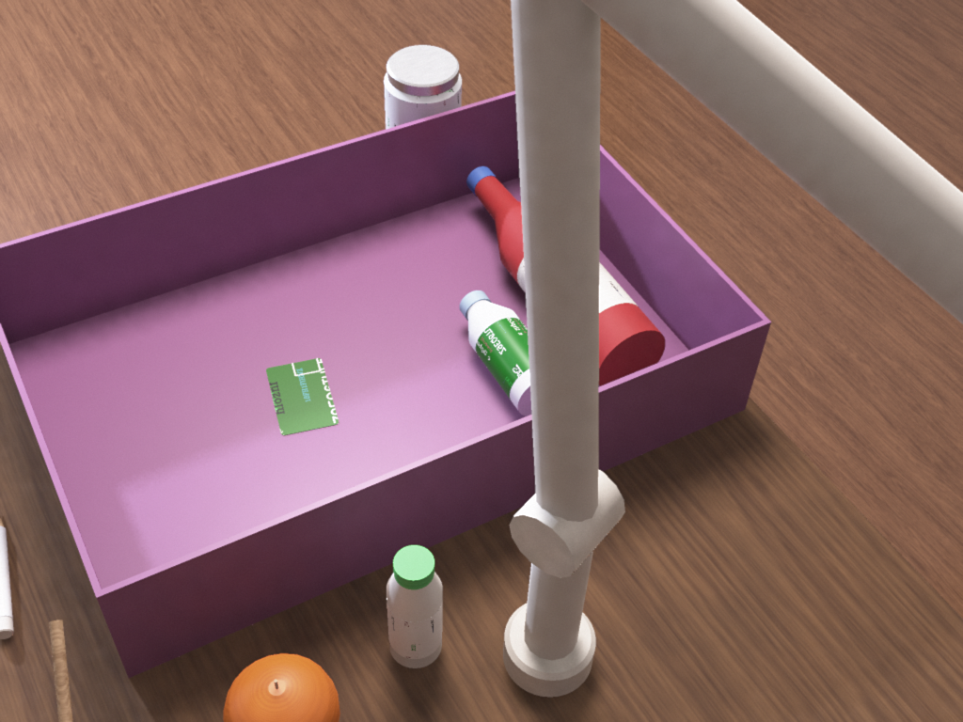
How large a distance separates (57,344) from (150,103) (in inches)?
66.08

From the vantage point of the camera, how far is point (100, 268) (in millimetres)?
1152

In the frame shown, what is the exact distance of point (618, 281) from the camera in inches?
49.00

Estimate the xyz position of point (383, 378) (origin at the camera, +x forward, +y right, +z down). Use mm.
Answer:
(1144, -94, 17)

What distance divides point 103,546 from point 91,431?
0.130 metres

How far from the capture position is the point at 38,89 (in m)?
2.727

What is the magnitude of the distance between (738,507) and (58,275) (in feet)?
2.195

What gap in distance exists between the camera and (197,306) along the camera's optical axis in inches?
47.33

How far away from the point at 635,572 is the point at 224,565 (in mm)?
345

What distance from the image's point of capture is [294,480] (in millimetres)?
1060

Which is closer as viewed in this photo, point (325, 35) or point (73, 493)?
point (73, 493)

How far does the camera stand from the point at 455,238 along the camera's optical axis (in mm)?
1282

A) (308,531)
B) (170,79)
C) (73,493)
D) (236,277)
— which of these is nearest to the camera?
(308,531)

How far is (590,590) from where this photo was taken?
99.6 centimetres

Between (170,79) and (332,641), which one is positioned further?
(170,79)

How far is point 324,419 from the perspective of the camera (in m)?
1.107

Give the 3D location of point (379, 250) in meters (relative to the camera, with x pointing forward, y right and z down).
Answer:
(1.266, -0.108, -0.117)

